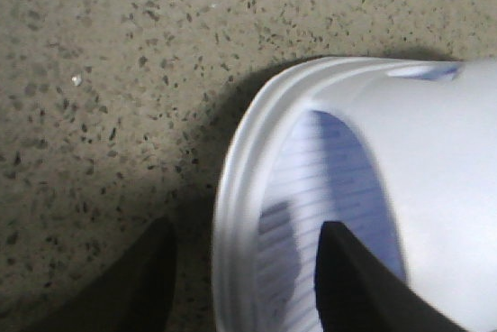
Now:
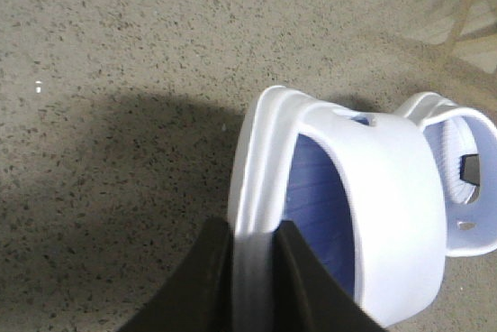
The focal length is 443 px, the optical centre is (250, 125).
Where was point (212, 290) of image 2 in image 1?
on the gripper
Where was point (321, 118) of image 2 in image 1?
moved
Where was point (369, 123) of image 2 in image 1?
moved
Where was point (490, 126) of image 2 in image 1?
out of view
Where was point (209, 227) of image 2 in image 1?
on the gripper
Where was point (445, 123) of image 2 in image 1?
out of view
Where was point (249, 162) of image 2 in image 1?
moved
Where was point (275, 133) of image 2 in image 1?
moved
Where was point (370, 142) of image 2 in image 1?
moved
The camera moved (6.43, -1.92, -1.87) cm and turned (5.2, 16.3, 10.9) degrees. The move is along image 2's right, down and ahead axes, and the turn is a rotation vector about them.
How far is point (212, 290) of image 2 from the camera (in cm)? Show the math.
In image 1: it moves with the camera, so can't triangulate
Estimated depth: about 8.0 cm
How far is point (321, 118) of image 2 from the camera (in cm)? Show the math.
In image 1: it moved, so can't triangulate
Estimated depth: about 15.1 cm
